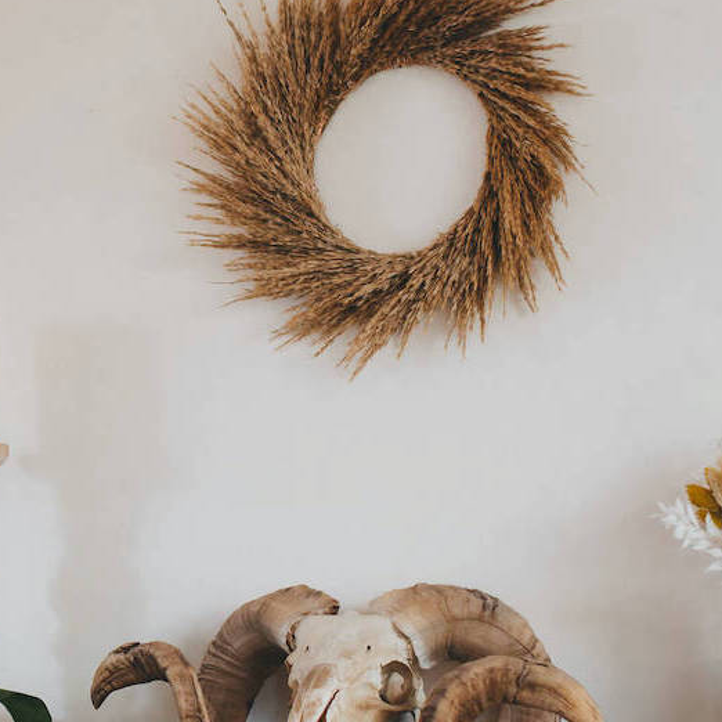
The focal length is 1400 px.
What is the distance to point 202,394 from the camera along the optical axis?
85.0 inches

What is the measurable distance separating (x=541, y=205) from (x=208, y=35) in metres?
0.64

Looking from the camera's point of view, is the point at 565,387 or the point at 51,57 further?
the point at 51,57

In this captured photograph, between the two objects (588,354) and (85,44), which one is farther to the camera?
(85,44)

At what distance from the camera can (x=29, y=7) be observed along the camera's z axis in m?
2.37

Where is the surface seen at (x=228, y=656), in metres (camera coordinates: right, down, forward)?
(-0.18, 0.40, 1.93)

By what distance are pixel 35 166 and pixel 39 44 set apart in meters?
0.21

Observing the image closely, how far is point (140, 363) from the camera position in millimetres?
2204

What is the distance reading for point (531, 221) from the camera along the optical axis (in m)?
1.96

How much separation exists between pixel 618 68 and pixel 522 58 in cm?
14

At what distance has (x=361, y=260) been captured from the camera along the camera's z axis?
2038mm

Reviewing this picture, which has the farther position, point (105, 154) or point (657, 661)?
point (105, 154)

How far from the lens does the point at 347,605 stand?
202 cm

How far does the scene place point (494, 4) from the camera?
80.1 inches

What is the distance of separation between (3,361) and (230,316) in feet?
1.34

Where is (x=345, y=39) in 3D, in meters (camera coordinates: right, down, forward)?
(-0.02, -0.48, 2.10)

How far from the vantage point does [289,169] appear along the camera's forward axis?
2101mm

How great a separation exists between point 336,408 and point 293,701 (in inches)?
18.8

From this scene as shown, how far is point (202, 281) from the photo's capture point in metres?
2.18

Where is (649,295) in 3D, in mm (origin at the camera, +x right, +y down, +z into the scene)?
(398, -91, 1926)

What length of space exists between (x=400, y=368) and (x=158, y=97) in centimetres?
61
